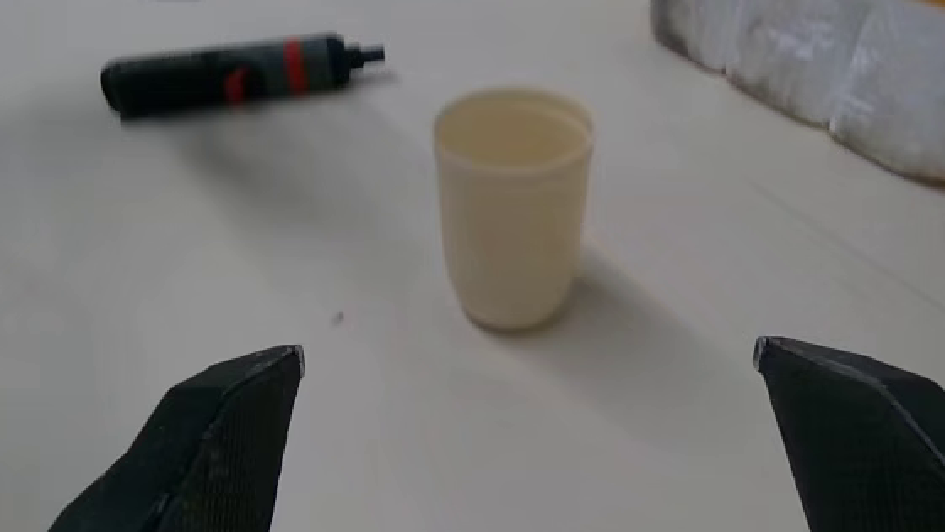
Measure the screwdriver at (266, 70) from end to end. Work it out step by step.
Real span ≈ 17.3 cm
Endpoints: (104, 92), (383, 55)
Apparent span = sqrt((383 - 104)^2 + (92 - 55)^2) = 281 px
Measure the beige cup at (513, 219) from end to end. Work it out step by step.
Real span ≈ 9.4 cm
Endpoints: (513, 88), (513, 328)
Apparent span = 328 - 88 = 240 px
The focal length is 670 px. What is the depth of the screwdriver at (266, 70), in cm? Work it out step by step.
Depth = focal length * real span / apparent span = 670 * 17.3 / 281 = 41.2 cm
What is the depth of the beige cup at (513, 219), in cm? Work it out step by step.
Depth = focal length * real span / apparent span = 670 * 9.4 / 240 = 26.2 cm
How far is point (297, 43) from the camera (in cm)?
41.6
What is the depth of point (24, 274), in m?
0.316
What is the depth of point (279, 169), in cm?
37.1
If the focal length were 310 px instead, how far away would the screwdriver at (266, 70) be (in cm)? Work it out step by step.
Depth = focal length * real span / apparent span = 310 * 17.3 / 281 = 19.1 cm
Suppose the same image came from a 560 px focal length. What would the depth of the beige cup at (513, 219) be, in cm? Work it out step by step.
Depth = focal length * real span / apparent span = 560 * 9.4 / 240 = 21.9 cm
